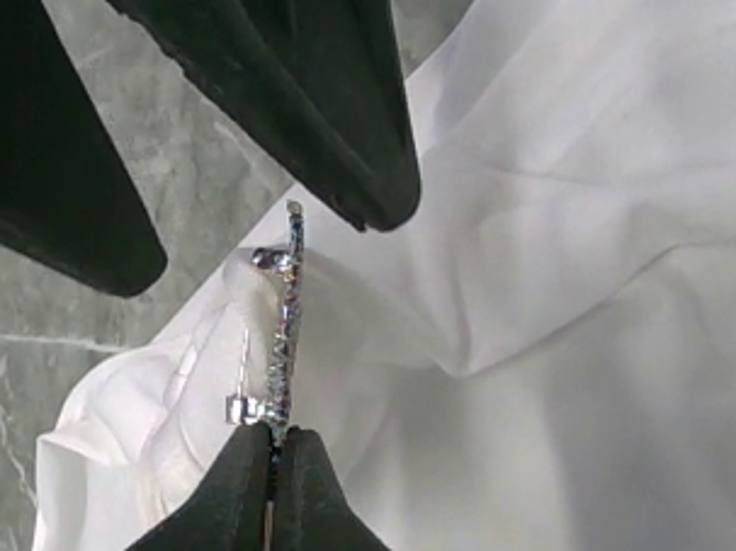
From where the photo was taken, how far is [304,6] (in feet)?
0.378

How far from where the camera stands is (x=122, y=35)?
0.388m

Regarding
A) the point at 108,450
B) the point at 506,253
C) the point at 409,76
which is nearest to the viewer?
the point at 506,253

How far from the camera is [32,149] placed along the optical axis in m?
0.147

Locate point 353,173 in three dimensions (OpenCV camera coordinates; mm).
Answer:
(-2, -13, 123)

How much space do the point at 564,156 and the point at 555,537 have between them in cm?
9.0

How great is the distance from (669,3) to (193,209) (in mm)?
168

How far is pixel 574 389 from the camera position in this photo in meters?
0.212

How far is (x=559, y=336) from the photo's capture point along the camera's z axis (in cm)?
21.8

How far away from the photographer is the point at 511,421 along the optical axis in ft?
0.722

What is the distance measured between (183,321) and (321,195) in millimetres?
185

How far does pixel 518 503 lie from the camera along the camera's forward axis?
0.212 metres

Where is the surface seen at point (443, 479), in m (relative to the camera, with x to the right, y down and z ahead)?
(0.018, 0.049, 0.226)

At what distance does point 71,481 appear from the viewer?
314 mm

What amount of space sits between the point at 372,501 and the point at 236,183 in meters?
0.126

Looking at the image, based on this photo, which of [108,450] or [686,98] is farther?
[108,450]

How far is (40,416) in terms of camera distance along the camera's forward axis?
1.133ft

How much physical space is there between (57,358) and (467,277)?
0.611 ft

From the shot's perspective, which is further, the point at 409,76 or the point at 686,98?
the point at 409,76

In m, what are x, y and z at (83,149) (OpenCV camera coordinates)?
(-0.047, -0.021, 0.156)

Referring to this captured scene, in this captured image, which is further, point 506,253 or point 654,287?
point 506,253

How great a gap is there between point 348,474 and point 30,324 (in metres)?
0.183

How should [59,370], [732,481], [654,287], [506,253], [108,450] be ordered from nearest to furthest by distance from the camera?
[732,481]
[654,287]
[506,253]
[108,450]
[59,370]
